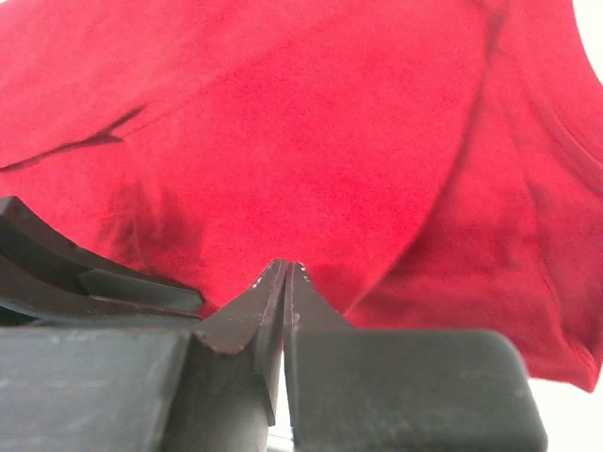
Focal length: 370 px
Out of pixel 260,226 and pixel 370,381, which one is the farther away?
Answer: pixel 260,226
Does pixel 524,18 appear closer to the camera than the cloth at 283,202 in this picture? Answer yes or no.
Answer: yes
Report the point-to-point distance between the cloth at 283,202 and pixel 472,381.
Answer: approx. 17.8 cm
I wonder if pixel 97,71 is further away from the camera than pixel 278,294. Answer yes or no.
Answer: yes
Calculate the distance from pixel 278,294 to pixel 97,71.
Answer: approx. 21.5 cm
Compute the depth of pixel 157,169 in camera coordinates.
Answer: approx. 23.3 cm
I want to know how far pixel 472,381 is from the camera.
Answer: approx. 3.2 cm
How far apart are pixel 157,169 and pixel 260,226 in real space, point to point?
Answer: approx. 7.9 cm
